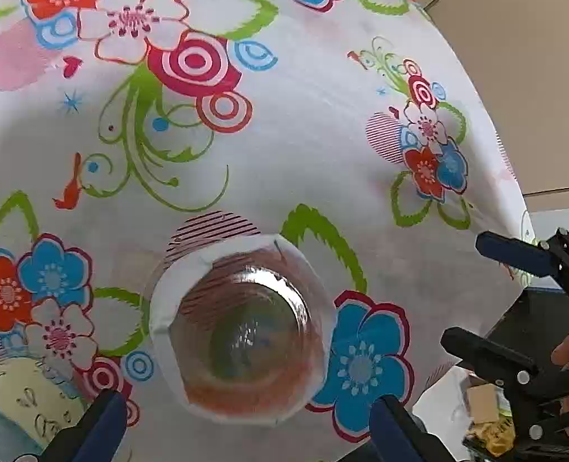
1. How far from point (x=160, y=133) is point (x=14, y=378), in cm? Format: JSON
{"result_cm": 14}
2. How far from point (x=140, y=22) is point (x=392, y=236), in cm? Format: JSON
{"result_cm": 21}
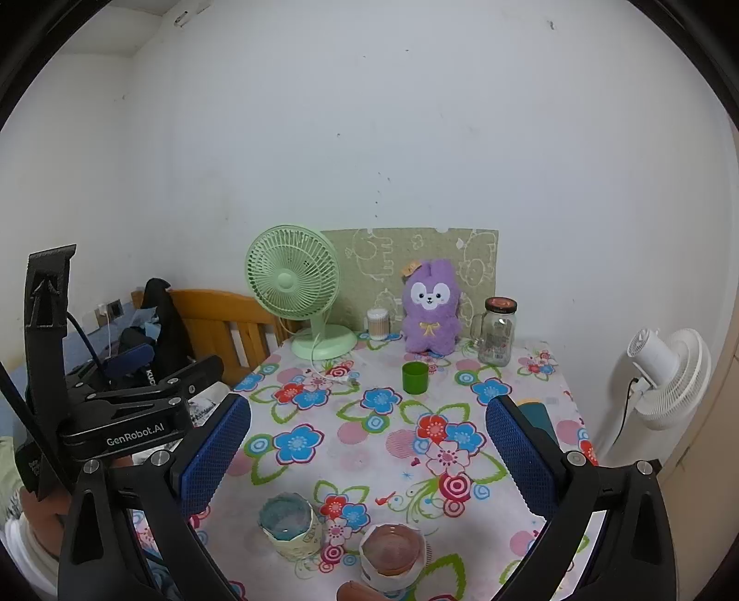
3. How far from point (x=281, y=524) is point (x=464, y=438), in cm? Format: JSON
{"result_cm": 30}
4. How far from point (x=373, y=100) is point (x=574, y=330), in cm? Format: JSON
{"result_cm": 80}
